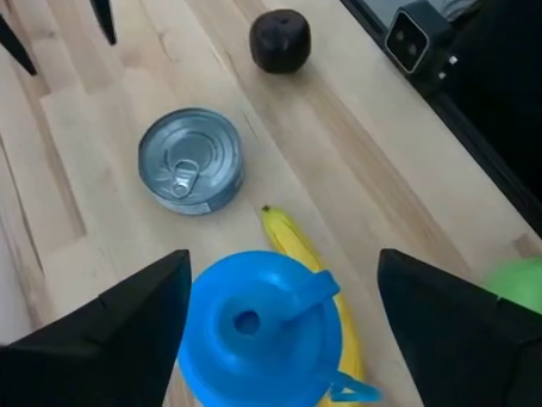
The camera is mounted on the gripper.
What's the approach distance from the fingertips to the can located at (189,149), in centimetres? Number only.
20.9
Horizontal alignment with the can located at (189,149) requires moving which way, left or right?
left
